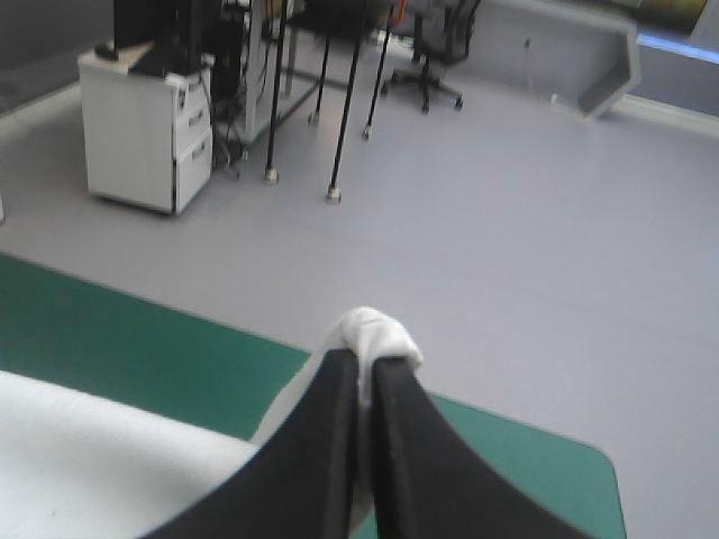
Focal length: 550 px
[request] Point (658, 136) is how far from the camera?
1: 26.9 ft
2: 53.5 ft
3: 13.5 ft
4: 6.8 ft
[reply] 3
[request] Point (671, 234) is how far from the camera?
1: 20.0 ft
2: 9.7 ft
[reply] 2
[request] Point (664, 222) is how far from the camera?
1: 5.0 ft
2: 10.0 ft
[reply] 2
